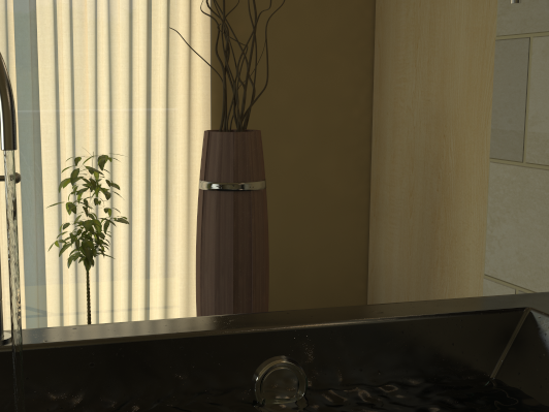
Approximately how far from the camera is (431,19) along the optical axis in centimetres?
338

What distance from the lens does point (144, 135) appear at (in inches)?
139

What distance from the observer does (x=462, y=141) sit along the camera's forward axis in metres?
3.20

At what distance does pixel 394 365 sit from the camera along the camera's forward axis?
150 centimetres

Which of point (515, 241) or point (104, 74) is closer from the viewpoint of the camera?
point (515, 241)

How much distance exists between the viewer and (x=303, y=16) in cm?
371

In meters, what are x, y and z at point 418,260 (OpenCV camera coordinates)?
(0.54, 0.21, 3.52)

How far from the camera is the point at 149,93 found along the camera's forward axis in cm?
349

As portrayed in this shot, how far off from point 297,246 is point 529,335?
7.59 ft

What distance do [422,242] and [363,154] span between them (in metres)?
0.55

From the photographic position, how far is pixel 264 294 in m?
2.96

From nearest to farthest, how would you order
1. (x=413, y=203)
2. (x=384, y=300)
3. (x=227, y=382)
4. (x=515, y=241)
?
(x=227, y=382)
(x=515, y=241)
(x=413, y=203)
(x=384, y=300)

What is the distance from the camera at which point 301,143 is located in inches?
149

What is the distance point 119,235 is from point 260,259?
2.65 ft

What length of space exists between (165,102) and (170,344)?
7.42 feet

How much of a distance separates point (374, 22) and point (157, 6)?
3.00 ft

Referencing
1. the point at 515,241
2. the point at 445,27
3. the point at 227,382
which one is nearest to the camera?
the point at 227,382

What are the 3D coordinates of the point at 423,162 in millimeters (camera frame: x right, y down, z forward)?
(549, -159, 3463)

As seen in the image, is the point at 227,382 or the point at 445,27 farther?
the point at 445,27

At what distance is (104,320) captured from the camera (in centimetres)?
355

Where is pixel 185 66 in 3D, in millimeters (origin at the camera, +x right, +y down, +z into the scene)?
(-346, -537, 3543)

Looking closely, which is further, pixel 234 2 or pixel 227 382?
pixel 234 2

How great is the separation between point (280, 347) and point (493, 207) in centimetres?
118
